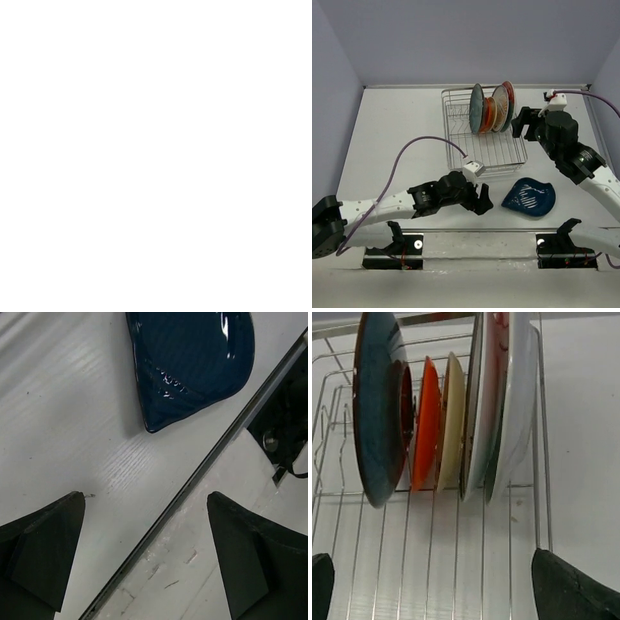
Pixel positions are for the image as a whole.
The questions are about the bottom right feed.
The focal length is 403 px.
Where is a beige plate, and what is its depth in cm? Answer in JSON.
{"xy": [450, 419], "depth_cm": 36.9}
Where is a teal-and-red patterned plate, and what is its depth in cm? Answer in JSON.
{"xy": [379, 404], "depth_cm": 34.6}
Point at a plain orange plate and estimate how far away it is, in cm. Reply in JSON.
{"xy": [427, 424], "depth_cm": 37.9}
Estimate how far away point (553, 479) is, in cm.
47.1
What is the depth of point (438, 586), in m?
0.453
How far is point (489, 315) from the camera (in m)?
0.320
